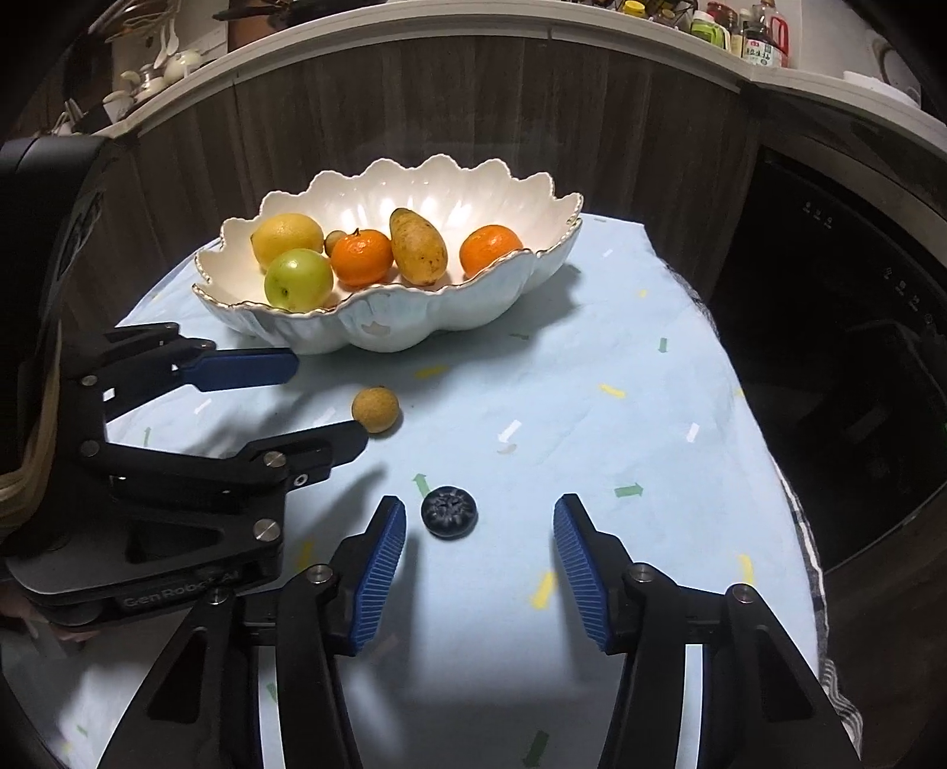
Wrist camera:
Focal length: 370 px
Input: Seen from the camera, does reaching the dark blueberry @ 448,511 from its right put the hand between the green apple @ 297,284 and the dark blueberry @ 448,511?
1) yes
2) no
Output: 2)
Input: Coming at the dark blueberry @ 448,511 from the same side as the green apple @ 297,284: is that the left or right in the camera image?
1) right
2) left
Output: 2)
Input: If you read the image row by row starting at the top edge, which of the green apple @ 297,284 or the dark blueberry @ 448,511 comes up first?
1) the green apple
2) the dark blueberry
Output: 1)
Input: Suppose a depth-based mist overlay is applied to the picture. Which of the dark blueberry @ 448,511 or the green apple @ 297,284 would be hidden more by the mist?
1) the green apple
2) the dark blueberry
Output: 1)
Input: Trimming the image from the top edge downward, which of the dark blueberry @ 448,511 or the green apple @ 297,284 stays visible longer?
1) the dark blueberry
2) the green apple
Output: 1)
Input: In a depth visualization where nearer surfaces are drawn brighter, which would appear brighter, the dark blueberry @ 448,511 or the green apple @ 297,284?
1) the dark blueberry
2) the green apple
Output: 1)
